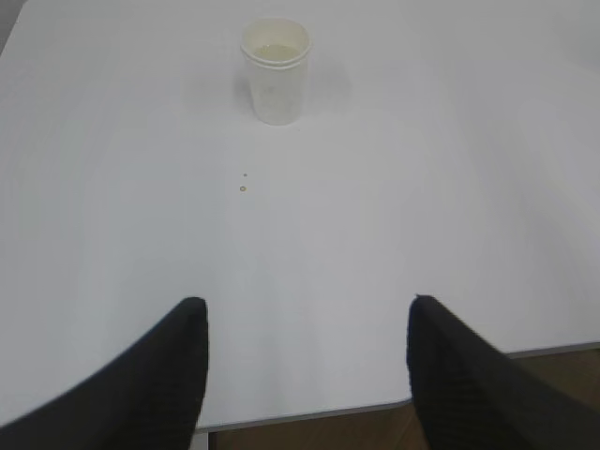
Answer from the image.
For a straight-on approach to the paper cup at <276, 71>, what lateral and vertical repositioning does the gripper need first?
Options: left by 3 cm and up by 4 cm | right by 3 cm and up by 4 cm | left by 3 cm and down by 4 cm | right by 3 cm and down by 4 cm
left by 3 cm and up by 4 cm
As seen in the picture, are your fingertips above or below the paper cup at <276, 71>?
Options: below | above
below
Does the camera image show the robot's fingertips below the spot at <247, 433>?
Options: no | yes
no
